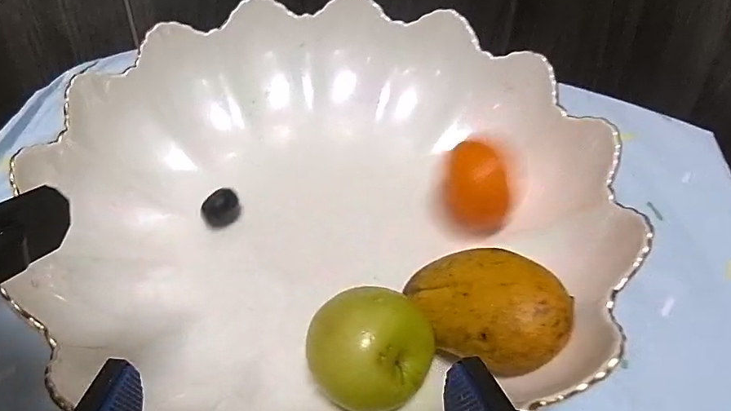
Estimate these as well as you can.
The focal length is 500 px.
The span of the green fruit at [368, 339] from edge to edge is 4.5 cm.
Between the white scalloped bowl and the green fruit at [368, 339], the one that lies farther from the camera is the white scalloped bowl.
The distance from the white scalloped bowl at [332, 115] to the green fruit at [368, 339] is 16.8 cm.
